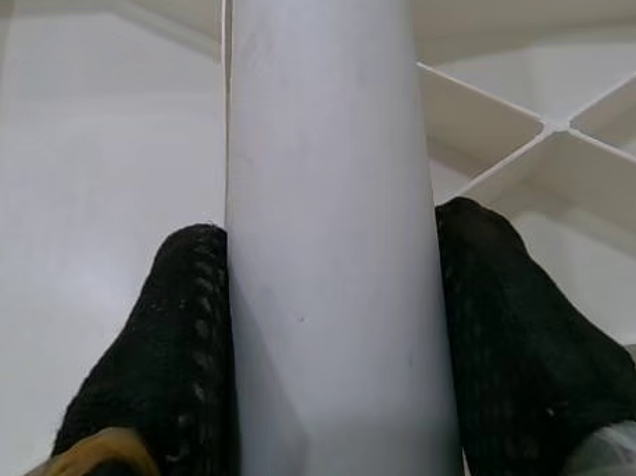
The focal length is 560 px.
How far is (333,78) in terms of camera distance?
0.281ft

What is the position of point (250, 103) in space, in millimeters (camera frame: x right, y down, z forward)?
(-11, -22, 90)

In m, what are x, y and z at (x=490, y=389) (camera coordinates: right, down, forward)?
(0.020, 0.018, 0.069)

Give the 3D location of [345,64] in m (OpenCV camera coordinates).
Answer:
(0.004, -0.027, 0.087)

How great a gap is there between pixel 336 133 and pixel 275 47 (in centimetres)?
1.9

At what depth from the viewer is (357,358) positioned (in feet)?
0.233

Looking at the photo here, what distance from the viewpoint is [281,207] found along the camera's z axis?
3.17 inches

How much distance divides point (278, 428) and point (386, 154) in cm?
4.2

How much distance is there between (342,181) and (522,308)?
3.0 cm

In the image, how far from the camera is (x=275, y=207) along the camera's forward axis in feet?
0.265

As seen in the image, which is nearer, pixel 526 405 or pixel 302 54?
pixel 526 405

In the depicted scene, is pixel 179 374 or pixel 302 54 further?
pixel 302 54

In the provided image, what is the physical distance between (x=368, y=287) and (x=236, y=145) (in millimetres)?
35

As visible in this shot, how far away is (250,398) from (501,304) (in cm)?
3.4

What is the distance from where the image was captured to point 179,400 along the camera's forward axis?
0.196 ft

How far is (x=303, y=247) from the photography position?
0.078 m

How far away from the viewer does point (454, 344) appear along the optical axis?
7.9cm

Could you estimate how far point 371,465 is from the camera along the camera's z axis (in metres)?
0.068

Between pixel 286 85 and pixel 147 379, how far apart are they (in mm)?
48

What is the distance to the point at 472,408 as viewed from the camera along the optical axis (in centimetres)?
7.3
